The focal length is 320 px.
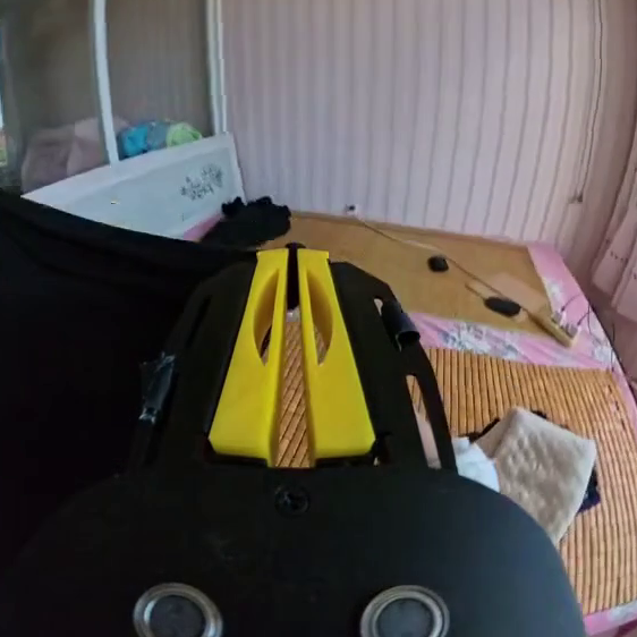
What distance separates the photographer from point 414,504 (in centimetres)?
5.1

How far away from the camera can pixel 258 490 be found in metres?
0.052

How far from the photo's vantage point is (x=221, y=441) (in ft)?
0.209

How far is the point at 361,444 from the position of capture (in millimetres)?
65

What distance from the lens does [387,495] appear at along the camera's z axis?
2.07 inches

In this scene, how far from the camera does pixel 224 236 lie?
4.736 ft

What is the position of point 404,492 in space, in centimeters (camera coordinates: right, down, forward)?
(1.5, 3.1, 5.3)

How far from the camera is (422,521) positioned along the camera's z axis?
0.049 m

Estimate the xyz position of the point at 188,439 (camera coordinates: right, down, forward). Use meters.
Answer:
(-0.027, 0.026, 0.063)

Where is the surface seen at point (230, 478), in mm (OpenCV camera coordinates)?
(-15, 29, 53)

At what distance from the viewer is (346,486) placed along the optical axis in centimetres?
5.4

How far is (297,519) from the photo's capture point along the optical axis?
0.049 metres
